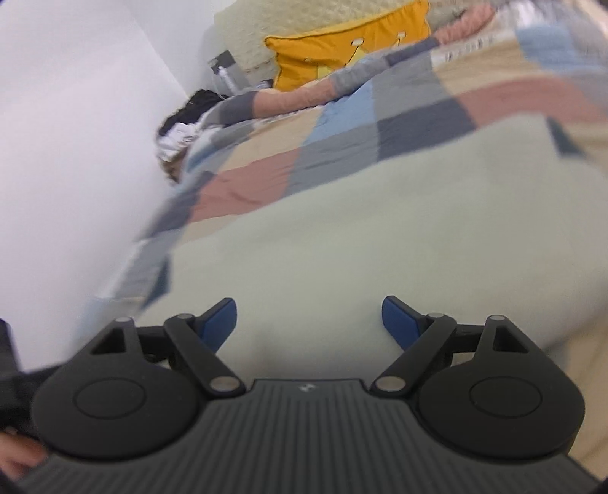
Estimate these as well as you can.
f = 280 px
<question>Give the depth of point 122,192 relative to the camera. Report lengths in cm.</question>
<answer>It's 111.1 cm away.</answer>
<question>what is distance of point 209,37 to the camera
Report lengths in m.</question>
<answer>The depth is 1.150 m.</answer>
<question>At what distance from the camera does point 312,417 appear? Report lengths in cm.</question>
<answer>Maybe 4.8 cm.</answer>
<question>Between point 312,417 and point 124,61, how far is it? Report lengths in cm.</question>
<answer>179.2 cm</answer>
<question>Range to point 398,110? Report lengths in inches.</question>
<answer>19.0 in, roughly.</answer>
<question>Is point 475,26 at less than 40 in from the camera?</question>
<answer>yep</answer>
